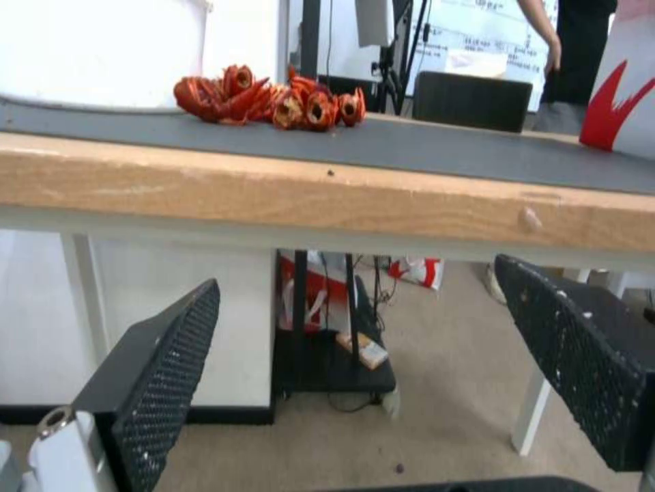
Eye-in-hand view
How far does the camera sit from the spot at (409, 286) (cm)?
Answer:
187.7
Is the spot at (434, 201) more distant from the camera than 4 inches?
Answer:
yes
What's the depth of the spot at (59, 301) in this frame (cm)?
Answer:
91.3
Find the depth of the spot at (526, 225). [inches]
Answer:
7.5
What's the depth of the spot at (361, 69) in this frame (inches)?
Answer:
102.0
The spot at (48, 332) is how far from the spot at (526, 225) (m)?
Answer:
1.190
